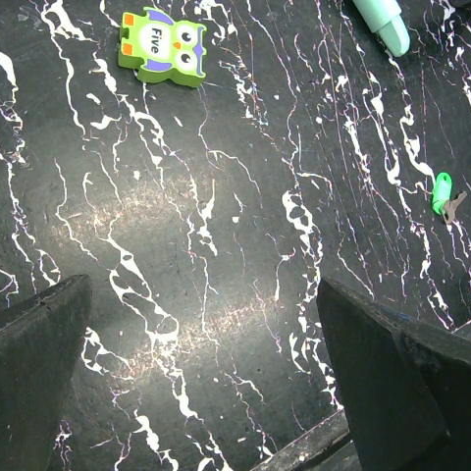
From the fingertips, the distance to the teal pen @ x=391, y=29 comes to 38.5 centimeters.
